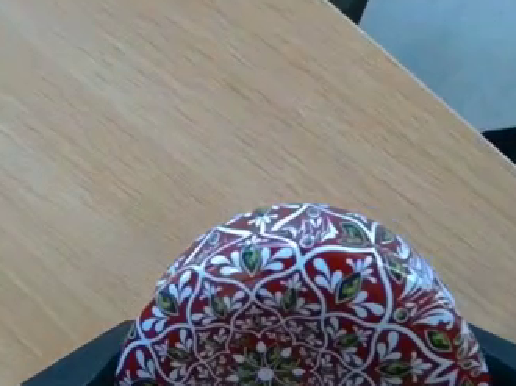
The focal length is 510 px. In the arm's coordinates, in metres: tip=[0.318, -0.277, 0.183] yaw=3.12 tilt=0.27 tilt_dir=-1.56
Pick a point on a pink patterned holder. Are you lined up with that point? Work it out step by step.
Pink patterned holder: pixel (302, 375)
Spot straight below the gripper: (301, 341)
Gap right in the image ≈ -0.003 m
Gap up in the image ≈ 0.003 m
Image right, in the arm's axes = (cos(yaw), sin(yaw)) = (cos(3.12), sin(3.12)) = (-1.000, 0.022)
Image up, in the arm's axes = (-sin(yaw), cos(yaw)) = (-0.022, -1.000)
Move = gap right * image right + gap up * image up = -0.003 * (-1.000, 0.022) + 0.003 * (-0.022, -1.000) = (0.003, -0.003) m
Goal = tip + move = (0.318, -0.277) + (0.003, -0.003) = (0.321, -0.280) m
Distance to move = sqrt(0.003^2 + (-0.003)^2) = 0.004 m
Lined up (within 0.02 m)? 0.004 < 0.02, so yes
